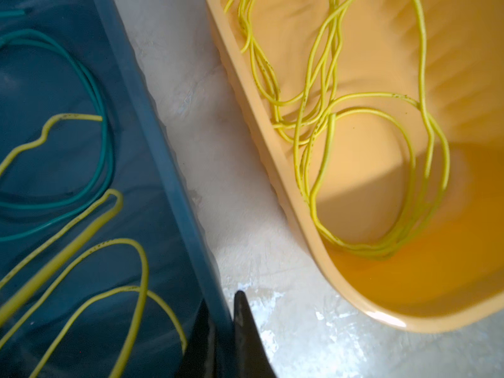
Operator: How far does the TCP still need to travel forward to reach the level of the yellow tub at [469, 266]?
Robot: 1.2 cm
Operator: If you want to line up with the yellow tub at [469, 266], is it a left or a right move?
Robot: right
